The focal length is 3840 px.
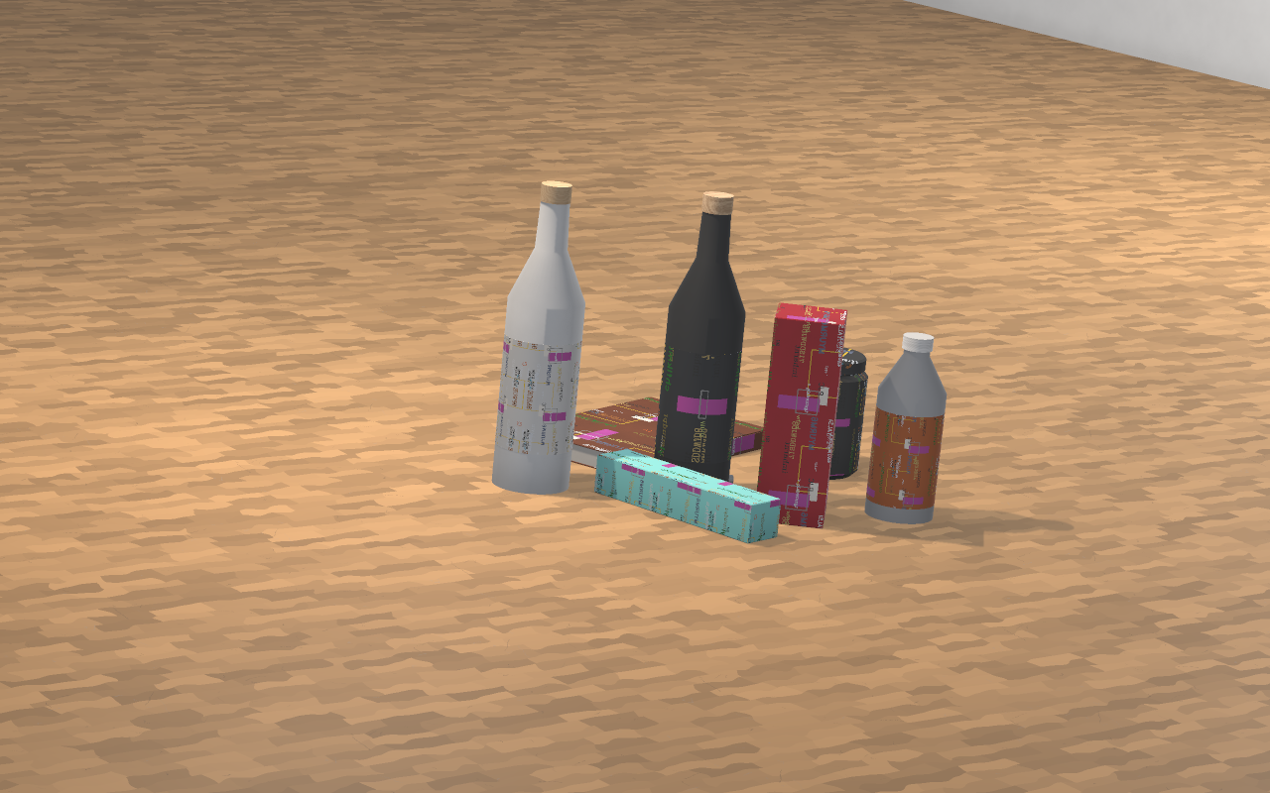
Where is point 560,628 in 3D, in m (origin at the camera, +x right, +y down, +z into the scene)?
(-0.065, 0.201, 3.320)

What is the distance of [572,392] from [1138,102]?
3.002 metres

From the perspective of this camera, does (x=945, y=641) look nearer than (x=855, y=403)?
Yes

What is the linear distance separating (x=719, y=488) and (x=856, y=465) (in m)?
0.280

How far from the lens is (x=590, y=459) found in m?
3.859

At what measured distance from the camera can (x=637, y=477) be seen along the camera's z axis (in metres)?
3.725

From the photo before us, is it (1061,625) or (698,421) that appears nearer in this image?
(1061,625)

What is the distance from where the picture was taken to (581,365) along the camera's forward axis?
4.286 metres

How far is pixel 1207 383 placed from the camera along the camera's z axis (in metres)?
4.491

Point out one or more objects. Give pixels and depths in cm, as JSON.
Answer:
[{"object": "box", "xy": [802, 410], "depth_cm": 368.8}]

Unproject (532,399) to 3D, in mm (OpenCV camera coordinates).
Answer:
(-99, 3, 3717)

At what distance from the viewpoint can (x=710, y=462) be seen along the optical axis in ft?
12.330

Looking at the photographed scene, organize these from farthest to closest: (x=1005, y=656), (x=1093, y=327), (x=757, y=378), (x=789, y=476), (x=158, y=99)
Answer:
1. (x=158, y=99)
2. (x=1093, y=327)
3. (x=757, y=378)
4. (x=789, y=476)
5. (x=1005, y=656)

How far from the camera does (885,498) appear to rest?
3.757 m

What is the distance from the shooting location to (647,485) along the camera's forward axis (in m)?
3.717

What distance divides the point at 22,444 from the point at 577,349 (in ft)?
1.806

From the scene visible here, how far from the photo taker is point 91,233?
4728 millimetres

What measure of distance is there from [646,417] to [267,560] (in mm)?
667
